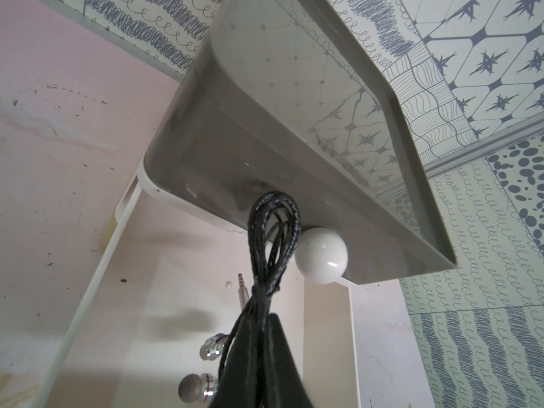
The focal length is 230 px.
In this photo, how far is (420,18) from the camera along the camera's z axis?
0.343 m

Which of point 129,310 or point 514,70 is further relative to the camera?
point 514,70

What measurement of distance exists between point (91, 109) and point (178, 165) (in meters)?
0.231

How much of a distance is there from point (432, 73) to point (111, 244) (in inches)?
21.24

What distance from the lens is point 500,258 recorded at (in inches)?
21.67

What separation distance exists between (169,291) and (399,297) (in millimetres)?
591

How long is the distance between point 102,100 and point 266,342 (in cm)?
30.7

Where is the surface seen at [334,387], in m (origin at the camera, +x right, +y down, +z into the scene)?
(0.049, 0.139, 0.192)

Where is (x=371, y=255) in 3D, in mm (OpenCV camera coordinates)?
(64, 31, 153)

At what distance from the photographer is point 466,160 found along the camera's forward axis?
2.070 ft

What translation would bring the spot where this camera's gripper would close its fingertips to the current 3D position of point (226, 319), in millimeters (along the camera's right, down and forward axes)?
(-31, 38, 86)

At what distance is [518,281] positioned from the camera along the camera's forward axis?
52.3 cm

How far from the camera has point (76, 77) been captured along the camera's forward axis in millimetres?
242

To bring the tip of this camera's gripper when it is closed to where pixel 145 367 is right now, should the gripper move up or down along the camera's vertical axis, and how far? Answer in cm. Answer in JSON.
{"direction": "down", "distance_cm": 4.5}

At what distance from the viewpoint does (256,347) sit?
3.03 inches

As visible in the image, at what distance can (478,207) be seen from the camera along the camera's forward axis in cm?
60.1

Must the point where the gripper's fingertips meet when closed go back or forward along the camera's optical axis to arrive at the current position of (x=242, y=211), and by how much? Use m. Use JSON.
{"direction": "forward", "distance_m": 0.027}

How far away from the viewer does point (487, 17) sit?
35.4 centimetres

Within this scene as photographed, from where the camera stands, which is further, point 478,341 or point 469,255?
point 469,255

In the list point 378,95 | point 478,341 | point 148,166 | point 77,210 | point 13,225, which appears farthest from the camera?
point 478,341

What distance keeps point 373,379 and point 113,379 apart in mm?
430

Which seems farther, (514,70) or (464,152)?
(464,152)

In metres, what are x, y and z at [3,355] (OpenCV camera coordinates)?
(-0.185, 0.098, 0.148)

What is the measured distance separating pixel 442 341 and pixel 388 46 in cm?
63.5

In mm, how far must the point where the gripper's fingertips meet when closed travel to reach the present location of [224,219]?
58

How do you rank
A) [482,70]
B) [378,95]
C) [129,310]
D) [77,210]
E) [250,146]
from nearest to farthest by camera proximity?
[250,146]
[129,310]
[77,210]
[378,95]
[482,70]

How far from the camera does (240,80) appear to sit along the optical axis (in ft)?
0.233
